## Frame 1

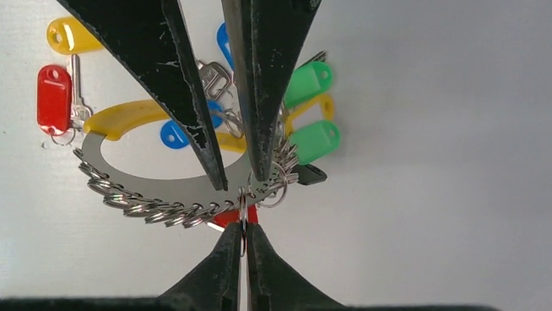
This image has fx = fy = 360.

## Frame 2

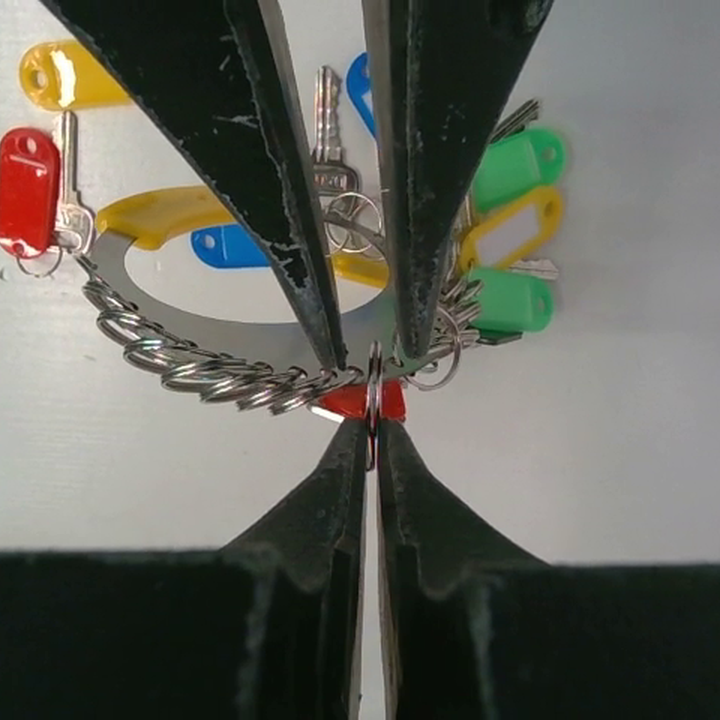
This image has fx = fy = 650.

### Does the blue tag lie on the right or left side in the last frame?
Left

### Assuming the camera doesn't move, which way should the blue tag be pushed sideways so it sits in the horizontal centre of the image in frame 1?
Right

